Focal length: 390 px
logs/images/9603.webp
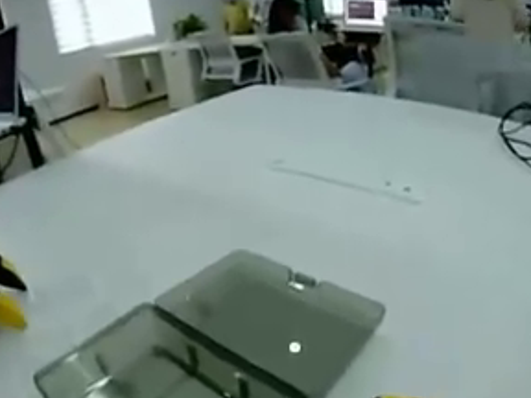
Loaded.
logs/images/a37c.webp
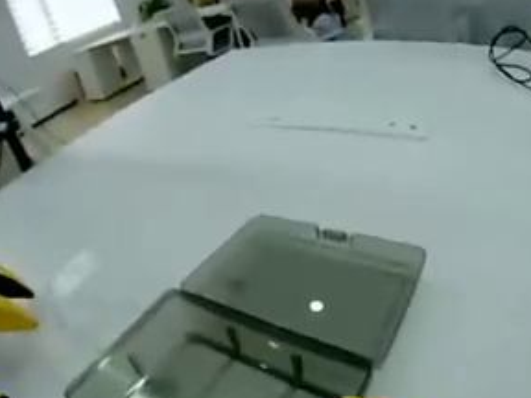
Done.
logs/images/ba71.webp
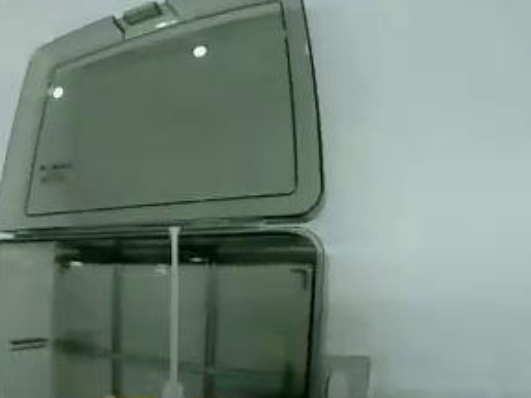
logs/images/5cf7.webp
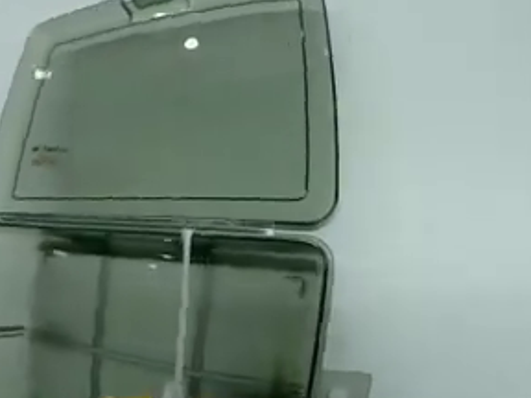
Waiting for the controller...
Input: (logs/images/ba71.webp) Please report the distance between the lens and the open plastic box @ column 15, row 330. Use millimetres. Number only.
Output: 166
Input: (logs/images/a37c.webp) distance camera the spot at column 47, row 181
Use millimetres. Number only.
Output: 660
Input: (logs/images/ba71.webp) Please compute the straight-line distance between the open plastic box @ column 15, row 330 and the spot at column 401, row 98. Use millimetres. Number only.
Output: 223
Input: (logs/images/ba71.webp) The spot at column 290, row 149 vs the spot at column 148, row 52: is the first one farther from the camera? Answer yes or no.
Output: No
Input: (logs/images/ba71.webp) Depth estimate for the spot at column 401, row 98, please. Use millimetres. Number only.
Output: 164
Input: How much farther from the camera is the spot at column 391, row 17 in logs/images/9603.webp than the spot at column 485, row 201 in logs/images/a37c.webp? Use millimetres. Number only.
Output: 1245
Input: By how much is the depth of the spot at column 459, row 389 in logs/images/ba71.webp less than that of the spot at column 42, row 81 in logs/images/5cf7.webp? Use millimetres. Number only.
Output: 45
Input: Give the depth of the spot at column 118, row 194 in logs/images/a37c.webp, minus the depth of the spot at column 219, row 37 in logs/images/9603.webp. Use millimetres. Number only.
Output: -2929
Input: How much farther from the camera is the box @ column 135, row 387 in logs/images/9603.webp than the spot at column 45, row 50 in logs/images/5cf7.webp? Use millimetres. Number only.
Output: 91
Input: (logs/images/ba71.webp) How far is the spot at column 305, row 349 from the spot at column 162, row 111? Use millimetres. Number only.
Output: 120
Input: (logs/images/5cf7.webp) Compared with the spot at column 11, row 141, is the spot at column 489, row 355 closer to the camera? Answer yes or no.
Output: Yes
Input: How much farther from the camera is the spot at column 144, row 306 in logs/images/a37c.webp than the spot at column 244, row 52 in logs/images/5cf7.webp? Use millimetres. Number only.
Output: 177
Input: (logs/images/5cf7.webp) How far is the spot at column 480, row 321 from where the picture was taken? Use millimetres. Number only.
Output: 141
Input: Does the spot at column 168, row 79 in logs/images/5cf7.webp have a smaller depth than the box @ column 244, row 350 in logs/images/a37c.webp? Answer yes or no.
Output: Yes
